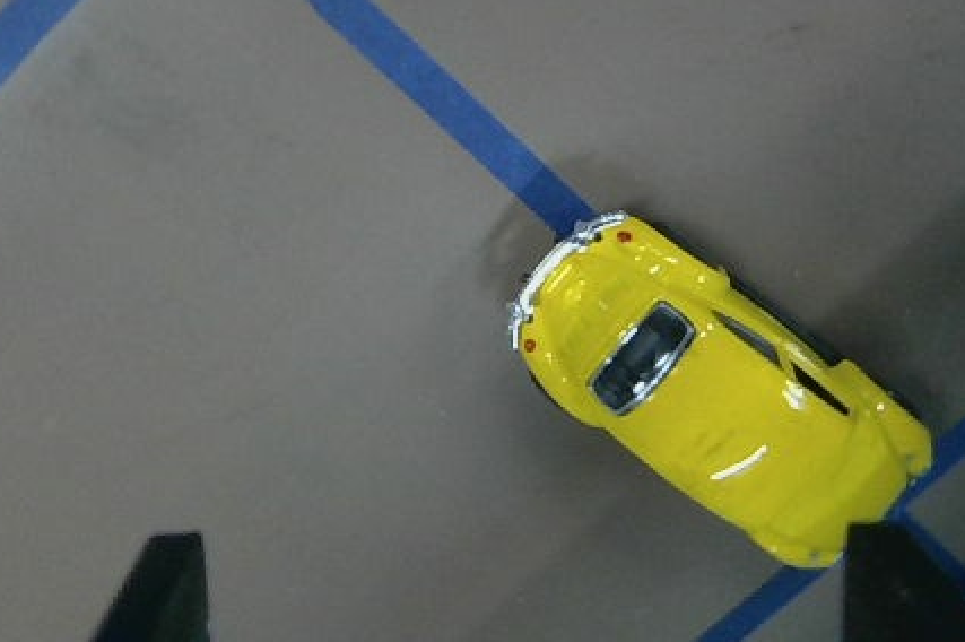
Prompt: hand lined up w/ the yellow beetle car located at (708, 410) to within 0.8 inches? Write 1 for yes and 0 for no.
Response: 0

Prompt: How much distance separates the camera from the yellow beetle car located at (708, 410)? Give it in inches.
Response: about 8.8 inches

